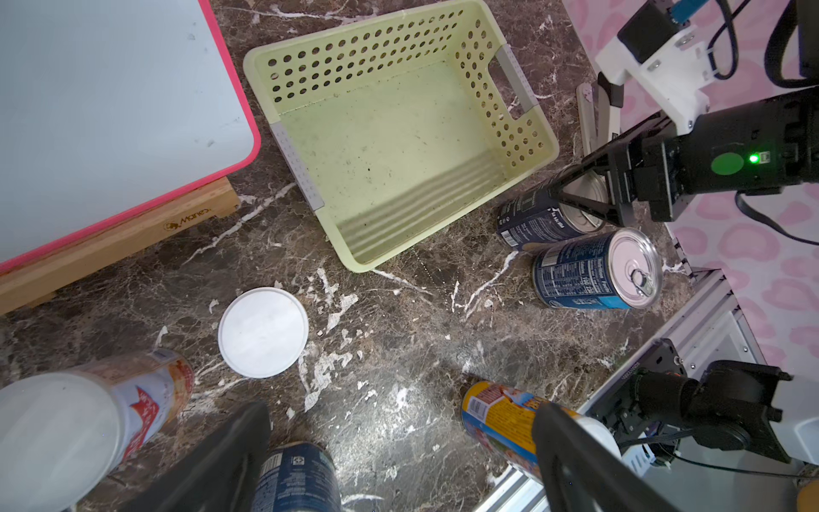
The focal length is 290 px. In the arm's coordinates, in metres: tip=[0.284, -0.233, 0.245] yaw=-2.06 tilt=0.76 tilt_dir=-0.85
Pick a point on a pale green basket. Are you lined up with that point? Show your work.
Pale green basket: pixel (402, 141)
Spot straight below the gripper: (333, 356)
Offset right in the image ≈ 0.076 m
Offset up in the image ≈ 0.250 m
Image right, in the arm's axes = (cos(yaw), sin(yaw)) = (cos(-2.06), sin(-2.06)) = (-0.470, -0.883)
Image up, in the arm's axes = (-sin(yaw), cos(yaw)) = (0.883, -0.470)
Move = offset right * image right + offset up * image up = 0.076 * (-0.470, -0.883) + 0.250 * (0.883, -0.470) = (0.185, -0.185) m
New position = tip + move = (0.284, -0.233) + (0.185, -0.185) = (0.469, -0.418) m
Length of the move = sqrt(0.185^2 + (-0.185)^2) = 0.262 m
Lined up (within 0.02 m)? 0.262 >= 0.02, so no
